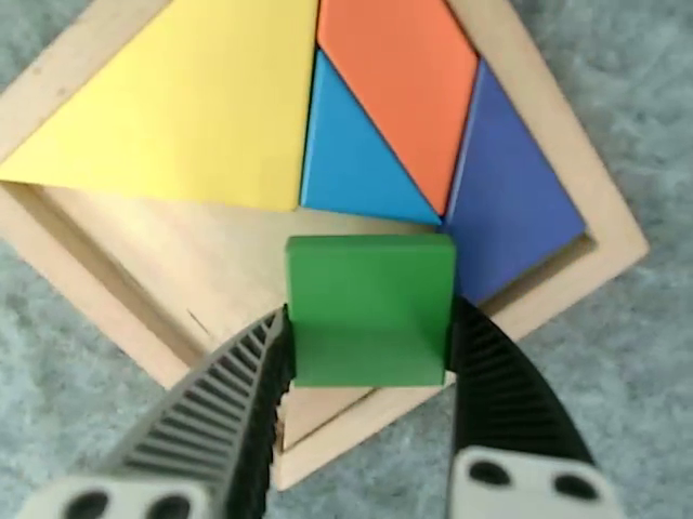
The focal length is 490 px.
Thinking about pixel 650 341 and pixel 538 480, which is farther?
pixel 650 341

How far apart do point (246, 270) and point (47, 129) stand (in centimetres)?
5.3

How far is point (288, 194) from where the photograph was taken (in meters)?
0.112

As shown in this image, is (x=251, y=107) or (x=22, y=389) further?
(x=22, y=389)

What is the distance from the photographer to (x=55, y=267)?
0.117m

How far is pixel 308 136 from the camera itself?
0.360 feet

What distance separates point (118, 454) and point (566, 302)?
0.104 meters

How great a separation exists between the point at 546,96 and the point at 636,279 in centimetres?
5.2

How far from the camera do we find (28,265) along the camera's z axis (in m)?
0.124

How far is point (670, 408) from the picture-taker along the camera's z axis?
0.436ft

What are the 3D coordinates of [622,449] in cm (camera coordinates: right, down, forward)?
(7.8, 5.3, 13.8)

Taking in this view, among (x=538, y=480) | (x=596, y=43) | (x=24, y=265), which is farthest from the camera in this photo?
(x=24, y=265)

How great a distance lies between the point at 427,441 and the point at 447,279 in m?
0.059

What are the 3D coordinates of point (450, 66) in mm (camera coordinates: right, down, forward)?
(23, -42, 105)

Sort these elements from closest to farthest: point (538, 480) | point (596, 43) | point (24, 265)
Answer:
point (538, 480), point (596, 43), point (24, 265)

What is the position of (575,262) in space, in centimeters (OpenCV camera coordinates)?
(5.6, 0.0, 11.9)

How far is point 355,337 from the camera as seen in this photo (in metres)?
0.112

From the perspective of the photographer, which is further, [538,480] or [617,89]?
[617,89]

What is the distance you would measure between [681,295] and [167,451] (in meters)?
0.122

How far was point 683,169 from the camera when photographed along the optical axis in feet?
0.364

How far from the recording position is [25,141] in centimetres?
10.8

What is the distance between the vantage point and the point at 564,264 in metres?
0.121

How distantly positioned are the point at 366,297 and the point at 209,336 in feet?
0.157
